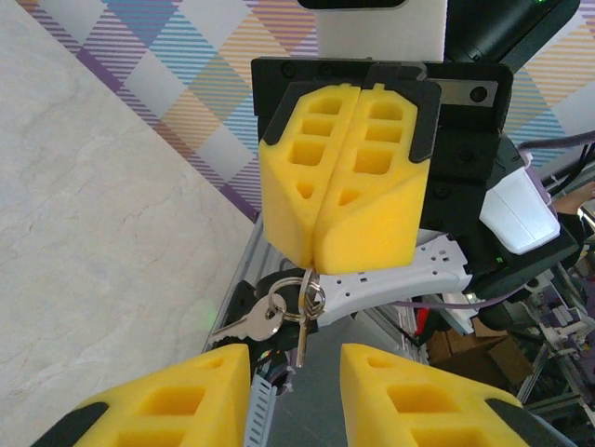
From the look of it, point (38, 357) is 334 mm from the camera.
From the viewpoint of this photo, point (313, 401) is 571 mm away.
The distance from the camera to point (509, 414) comes out to 58 mm.
The Euclidean distance from point (313, 401) to point (38, 357) measures 391 mm.
